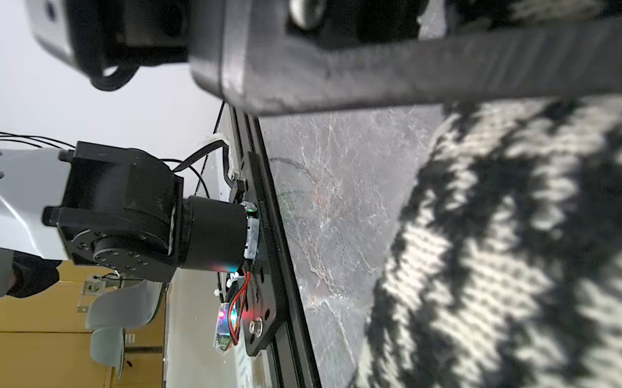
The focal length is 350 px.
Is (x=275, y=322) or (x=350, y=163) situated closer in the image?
(x=350, y=163)

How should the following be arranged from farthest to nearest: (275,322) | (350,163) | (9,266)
(9,266)
(275,322)
(350,163)

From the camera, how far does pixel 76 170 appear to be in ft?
0.79

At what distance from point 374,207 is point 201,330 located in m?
0.37

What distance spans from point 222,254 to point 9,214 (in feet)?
0.45

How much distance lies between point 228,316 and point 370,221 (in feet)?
0.61

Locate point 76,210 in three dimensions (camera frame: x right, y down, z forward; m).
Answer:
(-0.152, 0.011, 0.232)

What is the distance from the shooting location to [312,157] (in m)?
0.27

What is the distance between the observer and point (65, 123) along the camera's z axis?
576 mm

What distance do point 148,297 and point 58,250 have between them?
1.56 metres

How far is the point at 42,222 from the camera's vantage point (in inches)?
8.93

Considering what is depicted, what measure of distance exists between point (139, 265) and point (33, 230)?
66mm

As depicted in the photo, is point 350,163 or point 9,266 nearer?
point 350,163

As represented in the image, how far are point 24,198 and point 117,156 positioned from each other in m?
0.06

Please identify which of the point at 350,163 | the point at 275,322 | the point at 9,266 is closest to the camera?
the point at 350,163

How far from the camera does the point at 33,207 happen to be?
0.741 feet

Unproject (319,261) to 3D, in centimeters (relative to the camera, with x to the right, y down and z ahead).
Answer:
(0.6, 4.3, 23.0)

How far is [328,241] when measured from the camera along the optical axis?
225 millimetres

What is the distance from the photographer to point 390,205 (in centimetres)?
17.8

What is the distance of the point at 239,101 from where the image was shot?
73 millimetres

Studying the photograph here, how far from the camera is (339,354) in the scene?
0.19 metres

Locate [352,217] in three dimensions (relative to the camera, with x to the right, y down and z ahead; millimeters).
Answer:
(25, 14, 205)
